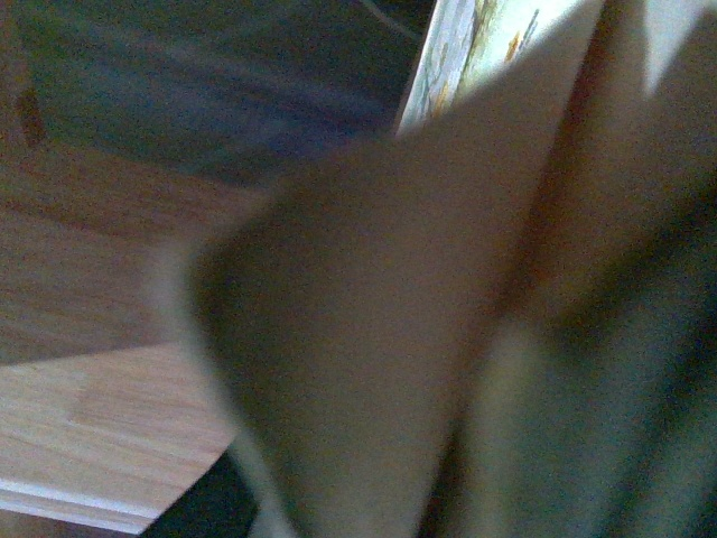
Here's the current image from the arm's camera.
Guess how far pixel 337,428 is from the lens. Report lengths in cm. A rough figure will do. 8 cm
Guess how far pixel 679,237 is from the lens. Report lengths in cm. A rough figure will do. 10 cm
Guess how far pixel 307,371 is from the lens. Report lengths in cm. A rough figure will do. 9 cm
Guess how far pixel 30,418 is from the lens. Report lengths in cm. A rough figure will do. 24 cm
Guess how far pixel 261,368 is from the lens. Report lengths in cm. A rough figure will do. 8 cm
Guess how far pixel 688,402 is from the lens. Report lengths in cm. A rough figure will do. 10 cm
